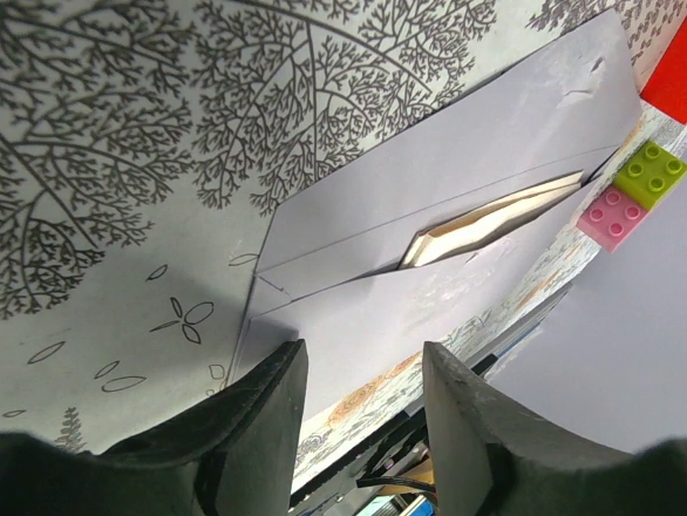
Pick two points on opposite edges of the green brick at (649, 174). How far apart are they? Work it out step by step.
Physical size ≈ 3.6 cm
Edges: (629, 196), (668, 154)
Apparent size = √((668 − 629)² + (196 − 154)²) = 57 px
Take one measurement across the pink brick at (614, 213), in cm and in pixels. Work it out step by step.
Physical size ≈ 3.6 cm
Edges: (593, 238), (629, 197)
Apparent size = √((629 − 593)² + (238 − 197)²) = 55 px
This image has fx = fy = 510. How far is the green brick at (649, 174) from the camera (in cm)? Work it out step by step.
Distance = focal length × physical size / apparent size = 510 × 3.6 / 57 = 32.2 cm
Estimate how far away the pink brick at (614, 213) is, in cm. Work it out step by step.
Distance = focal length × physical size / apparent size = 510 × 3.6 / 55 = 33.4 cm
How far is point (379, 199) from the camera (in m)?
0.124
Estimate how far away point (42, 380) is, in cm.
8.5
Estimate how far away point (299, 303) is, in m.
0.134
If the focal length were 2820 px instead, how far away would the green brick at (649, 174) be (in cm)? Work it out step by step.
Distance = focal length × physical size / apparent size = 2820 × 3.6 / 57 = 178.1 cm
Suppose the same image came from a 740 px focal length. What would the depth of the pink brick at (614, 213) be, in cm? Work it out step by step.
Distance = focal length × physical size / apparent size = 740 × 3.6 / 55 = 48.4 cm
